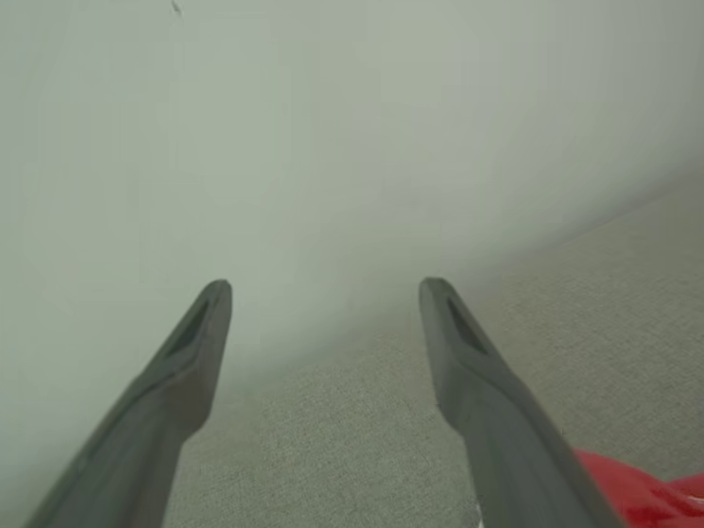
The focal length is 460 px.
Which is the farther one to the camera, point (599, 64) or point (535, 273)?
point (599, 64)

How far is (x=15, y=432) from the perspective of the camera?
0.385 meters

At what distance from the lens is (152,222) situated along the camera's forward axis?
1.207 feet

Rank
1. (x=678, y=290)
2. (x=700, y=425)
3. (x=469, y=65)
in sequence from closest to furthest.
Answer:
(x=700, y=425)
(x=678, y=290)
(x=469, y=65)

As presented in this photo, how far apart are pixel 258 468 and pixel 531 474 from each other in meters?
0.243

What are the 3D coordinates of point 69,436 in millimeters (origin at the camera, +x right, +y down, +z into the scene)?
(-269, 165, 410)

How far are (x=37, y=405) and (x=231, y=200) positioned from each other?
257 mm

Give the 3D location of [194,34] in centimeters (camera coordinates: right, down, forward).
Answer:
(-11.5, -16.8, 33.0)

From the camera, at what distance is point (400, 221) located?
47.1cm

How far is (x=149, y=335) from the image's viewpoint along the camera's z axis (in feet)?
1.326

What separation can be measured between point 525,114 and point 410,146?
13.5cm

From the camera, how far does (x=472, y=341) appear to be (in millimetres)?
93

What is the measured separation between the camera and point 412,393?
0.987 feet

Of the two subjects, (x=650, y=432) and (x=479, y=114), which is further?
(x=479, y=114)

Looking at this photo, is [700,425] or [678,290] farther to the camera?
[678,290]

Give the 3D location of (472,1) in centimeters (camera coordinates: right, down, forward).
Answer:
(10.4, -22.9, 41.0)

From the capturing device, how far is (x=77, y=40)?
301 mm

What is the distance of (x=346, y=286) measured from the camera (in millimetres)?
474

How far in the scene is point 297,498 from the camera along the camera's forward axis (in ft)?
0.821

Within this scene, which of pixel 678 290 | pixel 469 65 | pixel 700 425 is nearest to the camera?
pixel 700 425

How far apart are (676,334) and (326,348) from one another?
30.8 cm

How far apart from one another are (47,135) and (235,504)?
0.283 meters

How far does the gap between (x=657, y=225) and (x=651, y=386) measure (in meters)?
0.201
